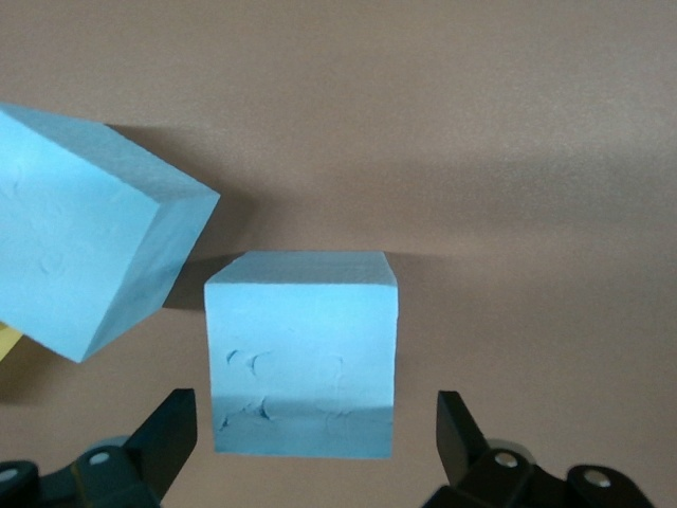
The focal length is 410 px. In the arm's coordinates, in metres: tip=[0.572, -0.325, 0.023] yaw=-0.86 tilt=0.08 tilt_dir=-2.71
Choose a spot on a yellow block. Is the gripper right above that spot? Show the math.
Yellow block: at (11, 338)
Where the gripper would land: (316, 413)
Offset right in the picture ~ -0.141 m
Offset up in the picture ~ 0.025 m
Picture right, in the arm's axes = (cos(yaw), sin(yaw)) = (cos(-0.86), sin(-0.86)) = (0.652, -0.758)
Picture up, in the arm's axes = (-sin(yaw), cos(yaw)) = (0.758, 0.652)
Move = offset right * picture right + offset up * picture up = -0.141 * (0.652, -0.758) + 0.025 * (0.758, 0.652) = (-0.073, 0.123) m
Target = tip + move = (0.572, -0.325) + (-0.073, 0.123) = (0.499, -0.202) m
Length of the move = sqrt((-0.073)**2 + 0.123**2) = 0.143 m
Lined up (within 0.02 m)? 0.143 >= 0.02, so no
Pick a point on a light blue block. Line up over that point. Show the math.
Light blue block: at (302, 323)
Where the gripper would land: (316, 413)
Offset right in the picture ~ -0.001 m
Offset up in the picture ~ 0.048 m
Picture right, in the arm's axes = (cos(yaw), sin(yaw)) = (cos(-0.86), sin(-0.86)) = (0.652, -0.758)
Picture up, in the arm's axes = (-sin(yaw), cos(yaw)) = (0.758, 0.652)
Move = offset right * picture right + offset up * picture up = -0.001 * (0.652, -0.758) + 0.048 * (0.758, 0.652) = (0.036, 0.032) m
Target = tip + move = (0.572, -0.325) + (0.036, 0.032) = (0.608, -0.293) m
Length of the move = sqrt(0.036**2 + 0.032**2) = 0.048 m
Lined up already (within 0.02 m)? 0.048 >= 0.02, so no
